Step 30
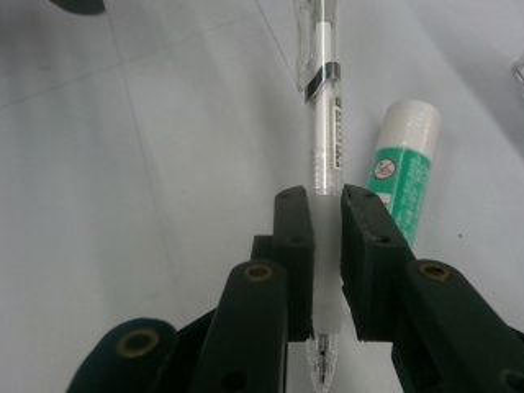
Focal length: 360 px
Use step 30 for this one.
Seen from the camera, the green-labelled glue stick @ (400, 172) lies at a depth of 14 cm.
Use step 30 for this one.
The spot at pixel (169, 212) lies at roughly 18 cm from the camera.
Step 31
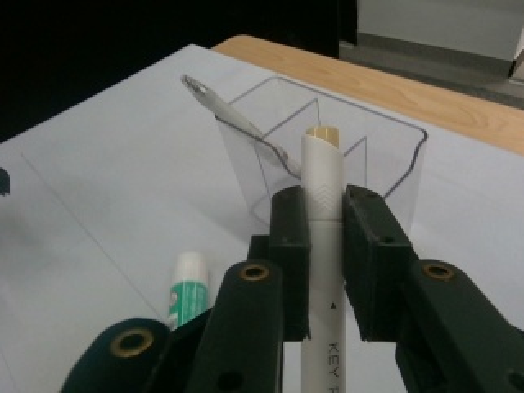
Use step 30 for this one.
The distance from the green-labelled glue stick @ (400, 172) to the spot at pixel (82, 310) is 16 cm.
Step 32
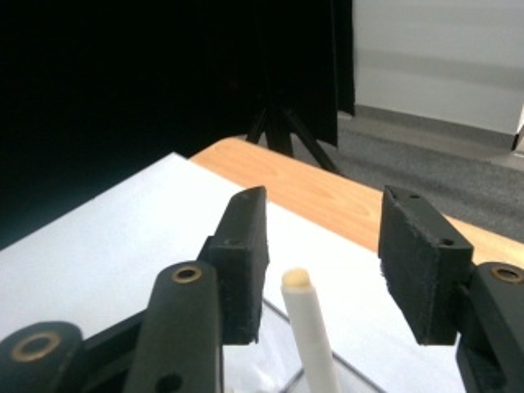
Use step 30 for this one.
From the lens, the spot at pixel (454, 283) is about 6 cm away.
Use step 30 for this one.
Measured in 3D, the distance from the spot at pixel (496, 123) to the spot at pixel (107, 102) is 21 cm.
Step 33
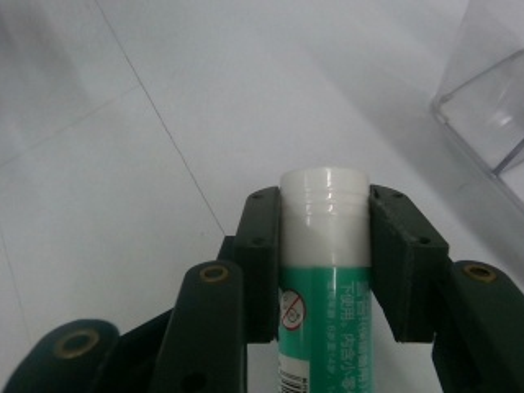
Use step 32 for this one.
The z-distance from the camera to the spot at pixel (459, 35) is 128 cm.
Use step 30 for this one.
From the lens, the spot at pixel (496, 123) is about 17 cm away.
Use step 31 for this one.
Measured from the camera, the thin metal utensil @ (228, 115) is 24 cm away.
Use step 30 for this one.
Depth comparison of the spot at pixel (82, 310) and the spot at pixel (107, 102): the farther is the spot at pixel (107, 102).
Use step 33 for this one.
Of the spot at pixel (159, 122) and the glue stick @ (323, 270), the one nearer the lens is the glue stick @ (323, 270).
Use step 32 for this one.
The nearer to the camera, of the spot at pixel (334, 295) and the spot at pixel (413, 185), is the spot at pixel (334, 295).
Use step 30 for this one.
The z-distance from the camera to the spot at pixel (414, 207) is 14 cm.
